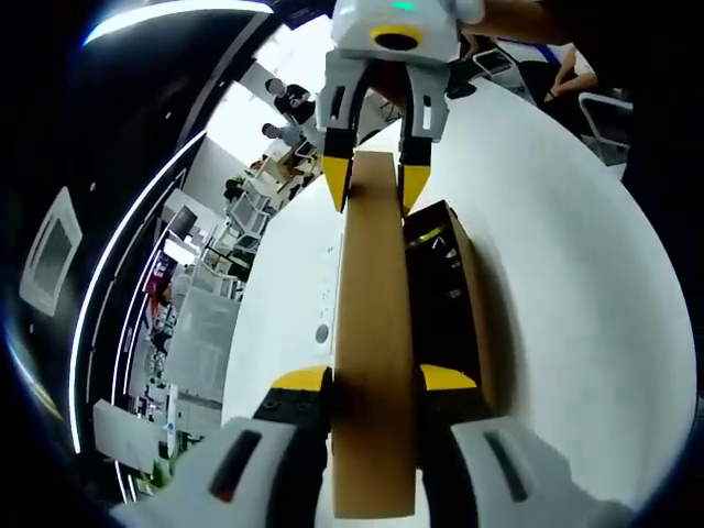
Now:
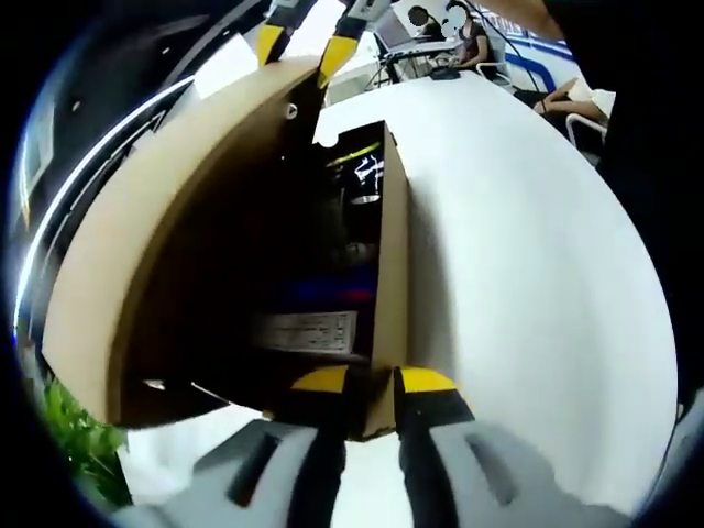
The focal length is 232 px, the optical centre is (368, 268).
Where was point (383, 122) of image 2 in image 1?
[443, 202]
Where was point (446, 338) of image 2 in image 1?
[520, 383]
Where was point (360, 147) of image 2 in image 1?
[428, 230]
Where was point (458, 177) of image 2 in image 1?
[513, 234]
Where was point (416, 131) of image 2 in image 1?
[461, 178]
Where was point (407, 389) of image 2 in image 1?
on the gripper
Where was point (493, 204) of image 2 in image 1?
[546, 260]
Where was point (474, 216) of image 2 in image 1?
[533, 276]
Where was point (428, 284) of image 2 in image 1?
[505, 344]
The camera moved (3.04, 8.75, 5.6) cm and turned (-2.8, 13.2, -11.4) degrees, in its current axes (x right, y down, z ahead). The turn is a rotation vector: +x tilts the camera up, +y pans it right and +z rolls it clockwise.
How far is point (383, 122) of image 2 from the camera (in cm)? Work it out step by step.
Same point in image 1: (443, 202)
Lens distortion: too large to triangulate
Estimated depth ≈ 23.0 cm
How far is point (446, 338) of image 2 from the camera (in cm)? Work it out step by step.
Same point in image 1: (520, 383)
Lens distortion: too large to triangulate
Estimated depth ≈ 17.2 cm
